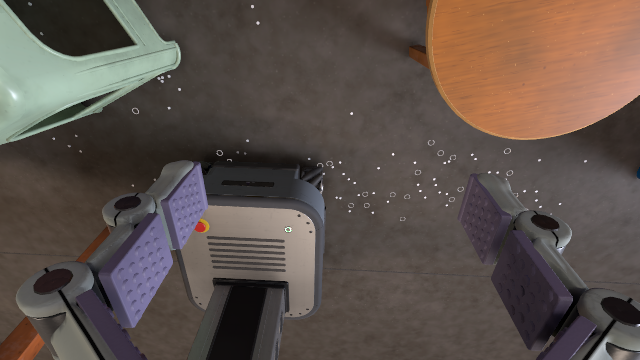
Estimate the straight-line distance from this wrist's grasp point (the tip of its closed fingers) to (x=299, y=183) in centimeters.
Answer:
77.5

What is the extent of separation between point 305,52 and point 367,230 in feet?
2.06

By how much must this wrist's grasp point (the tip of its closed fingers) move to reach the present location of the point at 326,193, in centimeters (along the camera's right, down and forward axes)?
(1.6, 4.1, 97.1)

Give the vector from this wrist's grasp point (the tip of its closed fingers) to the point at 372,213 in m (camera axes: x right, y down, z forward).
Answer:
(0.172, 0.110, 1.002)

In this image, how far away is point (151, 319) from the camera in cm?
150.8

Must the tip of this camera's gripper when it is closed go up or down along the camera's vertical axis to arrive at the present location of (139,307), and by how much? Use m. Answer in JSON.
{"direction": "down", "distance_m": 0.033}

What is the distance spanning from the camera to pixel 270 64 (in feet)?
2.96

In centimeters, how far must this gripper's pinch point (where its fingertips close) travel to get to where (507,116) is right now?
44.4

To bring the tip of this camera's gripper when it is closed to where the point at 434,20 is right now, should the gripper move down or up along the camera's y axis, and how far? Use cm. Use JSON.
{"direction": "up", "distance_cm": 20.4}

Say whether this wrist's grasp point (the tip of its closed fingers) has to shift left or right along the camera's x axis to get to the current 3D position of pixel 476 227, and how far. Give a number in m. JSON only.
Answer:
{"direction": "right", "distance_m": 0.053}

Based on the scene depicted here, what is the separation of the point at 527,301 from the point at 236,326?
882mm

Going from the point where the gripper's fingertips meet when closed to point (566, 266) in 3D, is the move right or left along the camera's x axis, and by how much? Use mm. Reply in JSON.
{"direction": "right", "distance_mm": 62}

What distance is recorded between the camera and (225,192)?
2.830ft

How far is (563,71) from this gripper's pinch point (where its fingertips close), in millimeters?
468

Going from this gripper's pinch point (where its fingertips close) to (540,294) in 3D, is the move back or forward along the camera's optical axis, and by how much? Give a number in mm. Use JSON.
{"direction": "back", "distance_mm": 52}

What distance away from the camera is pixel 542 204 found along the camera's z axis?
109.6cm

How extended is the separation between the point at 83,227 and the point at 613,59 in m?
1.52

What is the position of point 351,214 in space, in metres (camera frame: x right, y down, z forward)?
(0.107, 0.118, 1.151)

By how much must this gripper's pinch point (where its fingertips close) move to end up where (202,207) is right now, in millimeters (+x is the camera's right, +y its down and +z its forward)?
(-54, 8, 0)

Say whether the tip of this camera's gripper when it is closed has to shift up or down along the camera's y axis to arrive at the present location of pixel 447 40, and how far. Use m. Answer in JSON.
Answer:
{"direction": "up", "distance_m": 0.184}
